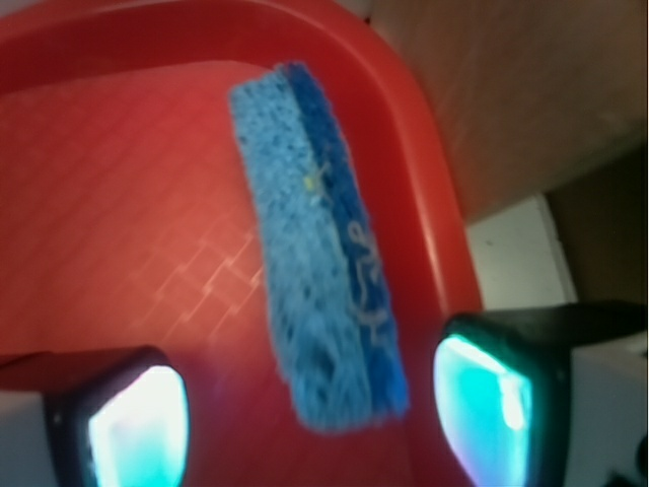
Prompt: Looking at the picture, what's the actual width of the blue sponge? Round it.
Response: 2 cm

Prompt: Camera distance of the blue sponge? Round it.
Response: 6 cm

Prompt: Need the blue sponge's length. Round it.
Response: 7 cm

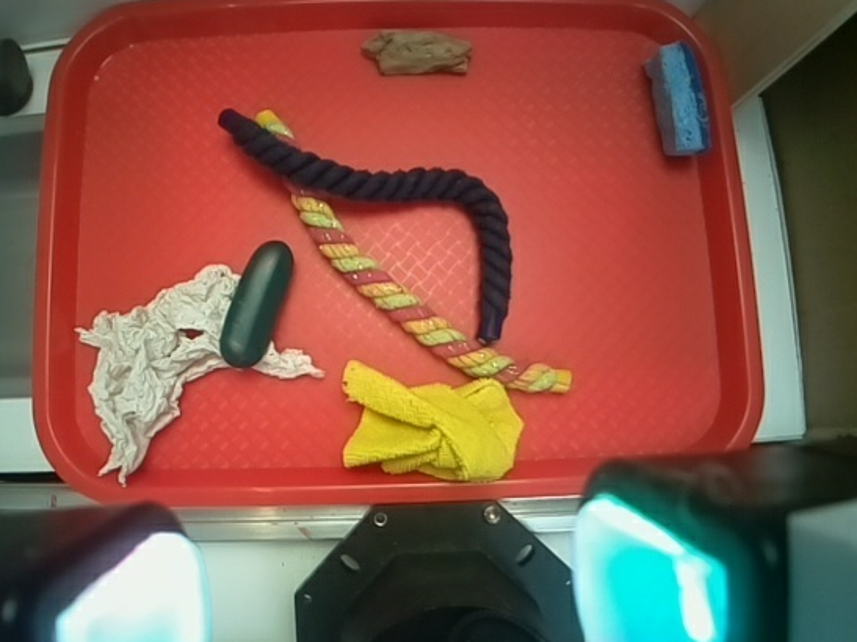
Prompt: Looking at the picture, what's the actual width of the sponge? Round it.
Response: 3 cm

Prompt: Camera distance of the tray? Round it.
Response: 30 cm

